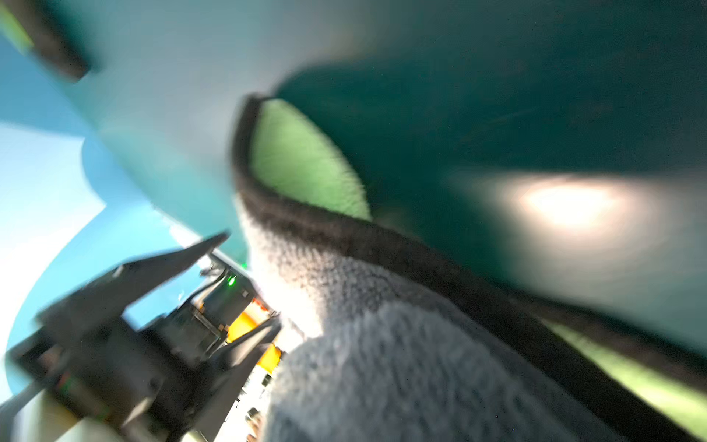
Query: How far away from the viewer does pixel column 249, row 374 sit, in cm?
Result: 15.4cm.
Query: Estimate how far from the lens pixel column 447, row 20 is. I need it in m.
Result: 0.054m.
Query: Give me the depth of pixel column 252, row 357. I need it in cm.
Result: 15.2cm.
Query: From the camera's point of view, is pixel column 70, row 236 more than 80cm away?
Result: No.
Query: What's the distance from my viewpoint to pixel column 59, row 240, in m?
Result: 0.471m.
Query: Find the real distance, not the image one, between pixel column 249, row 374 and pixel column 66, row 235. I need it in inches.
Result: 23.0in.
